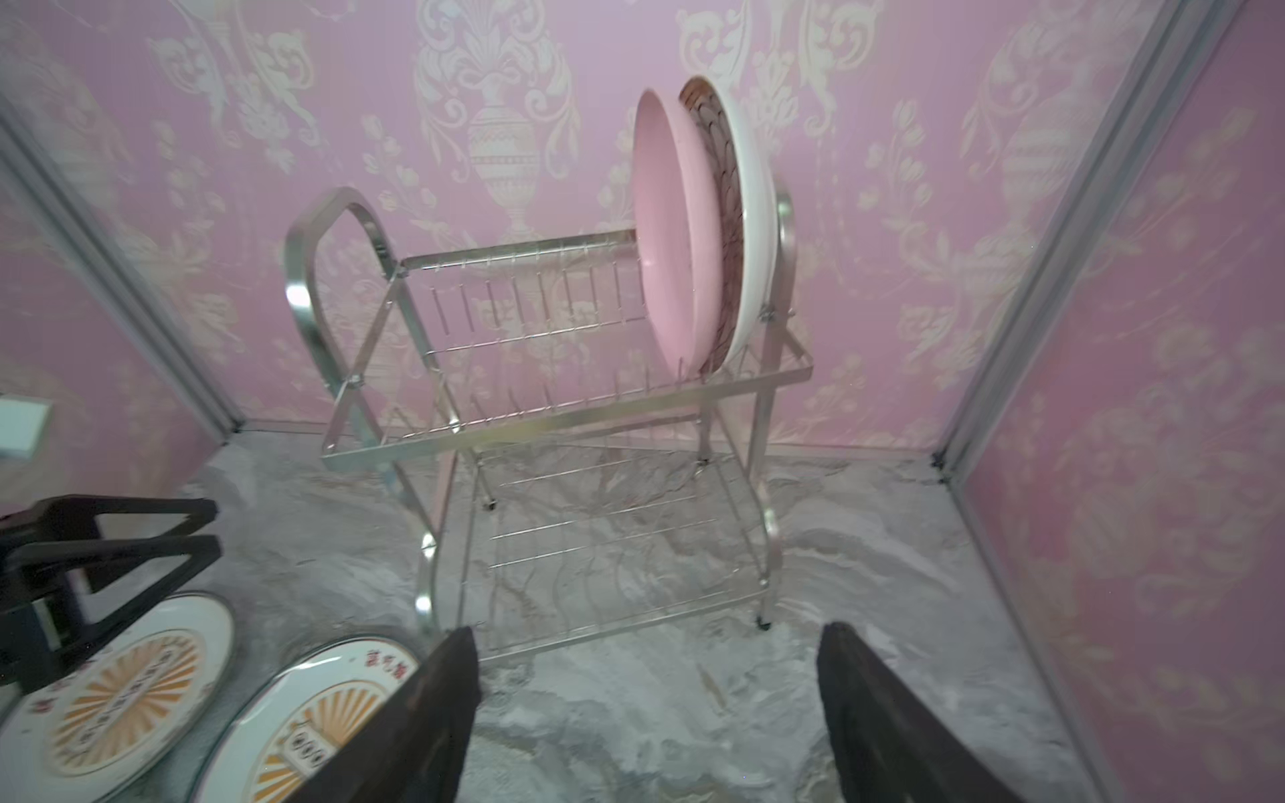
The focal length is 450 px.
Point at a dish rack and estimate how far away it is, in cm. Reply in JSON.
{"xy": [626, 533], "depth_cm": 58.8}
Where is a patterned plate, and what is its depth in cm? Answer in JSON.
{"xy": [318, 700], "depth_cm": 45.7}
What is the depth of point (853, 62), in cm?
41.5
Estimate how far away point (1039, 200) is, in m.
0.469
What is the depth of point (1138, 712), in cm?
40.7
